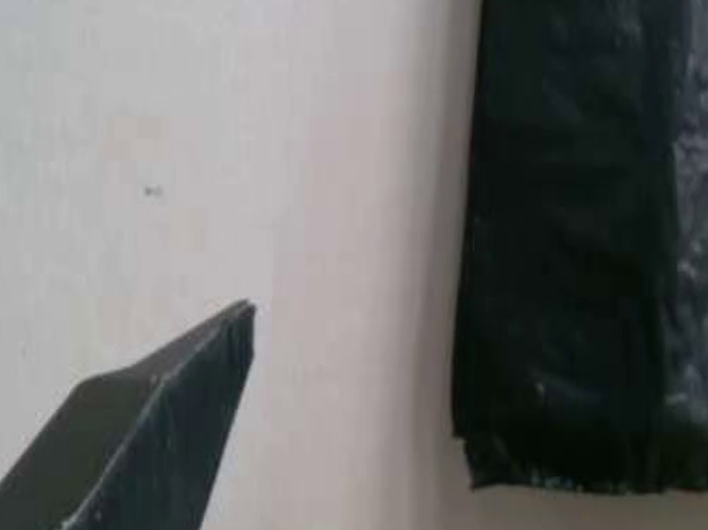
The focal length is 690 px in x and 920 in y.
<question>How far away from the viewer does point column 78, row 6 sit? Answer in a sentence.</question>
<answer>Point column 78, row 6 lies at roughly 0.352 m from the camera.</answer>
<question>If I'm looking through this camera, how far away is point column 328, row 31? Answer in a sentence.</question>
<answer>From where the picture was taken, point column 328, row 31 is about 0.357 m away.</answer>
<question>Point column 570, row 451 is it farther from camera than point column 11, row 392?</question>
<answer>no</answer>
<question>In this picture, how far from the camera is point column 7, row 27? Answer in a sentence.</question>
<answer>The distance from the camera to point column 7, row 27 is 0.352 m.</answer>
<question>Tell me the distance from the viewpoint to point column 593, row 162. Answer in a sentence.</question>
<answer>Point column 593, row 162 lies at roughly 0.322 m from the camera.</answer>
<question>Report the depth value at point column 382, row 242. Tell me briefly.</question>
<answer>The depth of point column 382, row 242 is 0.373 m.</answer>
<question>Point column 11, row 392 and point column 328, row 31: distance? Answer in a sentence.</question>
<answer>The Euclidean distance from point column 11, row 392 to point column 328, row 31 measures 0.208 m.</answer>
